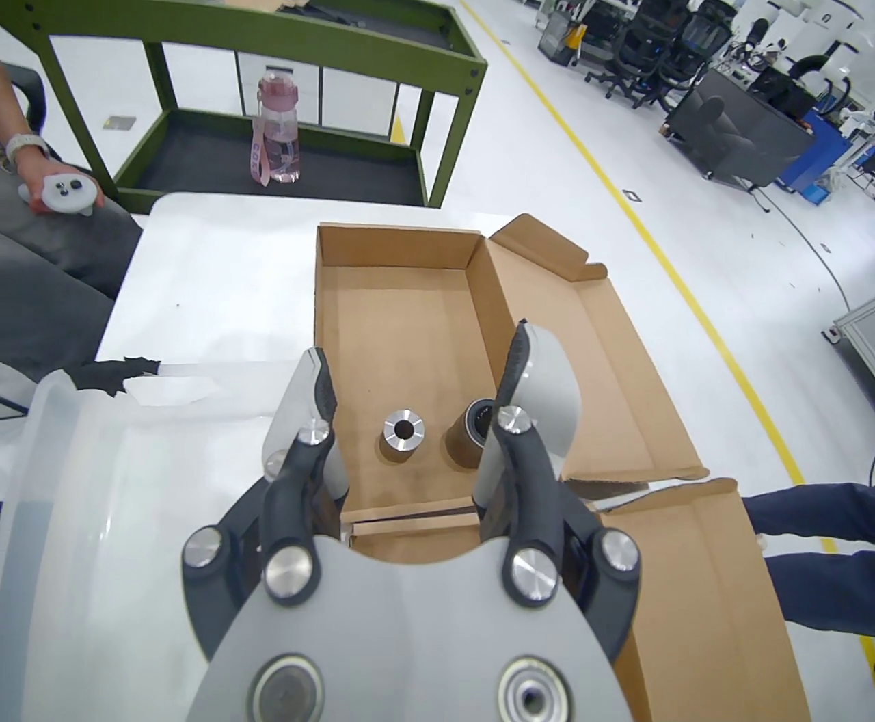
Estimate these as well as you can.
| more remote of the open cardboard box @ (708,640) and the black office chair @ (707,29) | the black office chair |
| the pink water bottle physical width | 9.3 centimeters |
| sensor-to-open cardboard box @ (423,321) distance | 42.0 centimeters |
